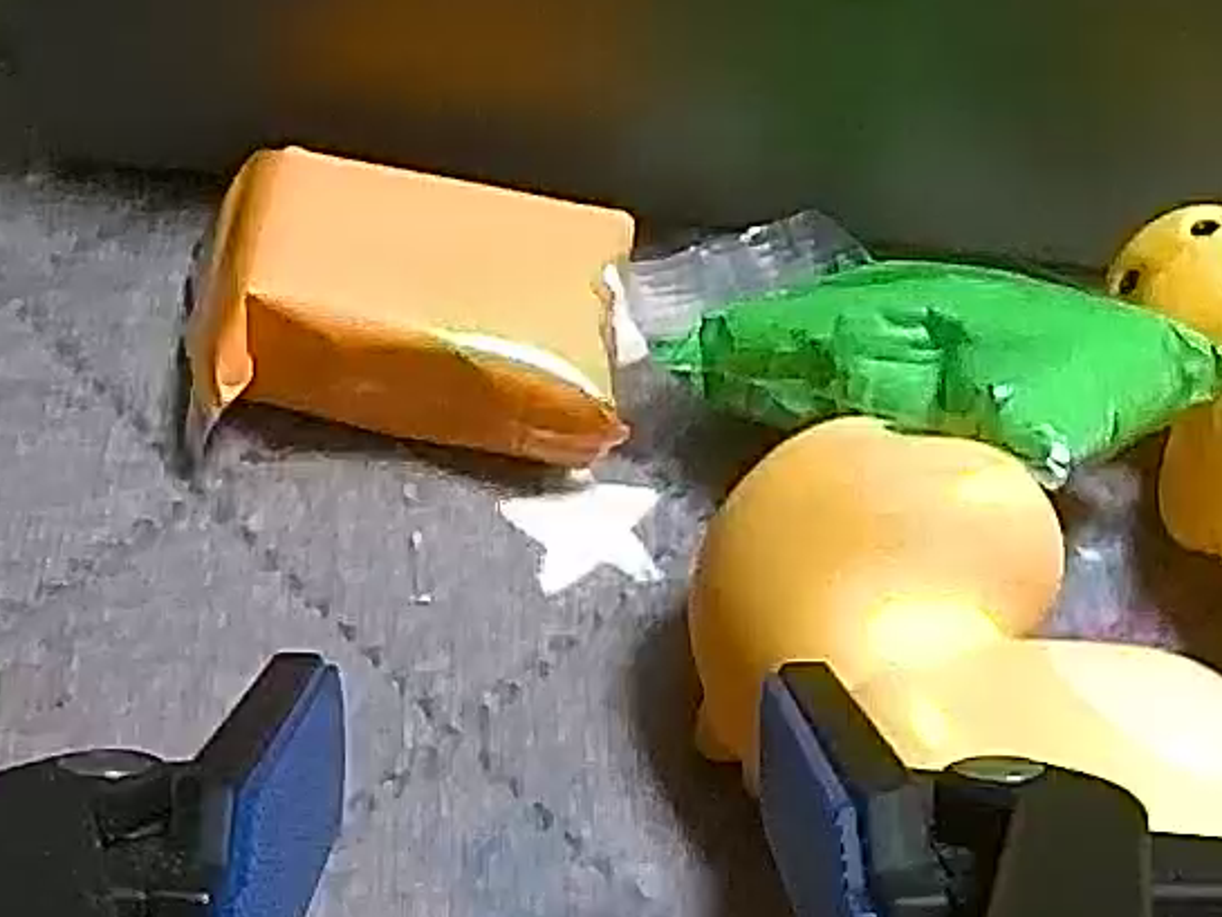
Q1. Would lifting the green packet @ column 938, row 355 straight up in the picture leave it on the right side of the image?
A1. Yes.

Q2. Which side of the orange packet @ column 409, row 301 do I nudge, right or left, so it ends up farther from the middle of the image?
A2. Right.

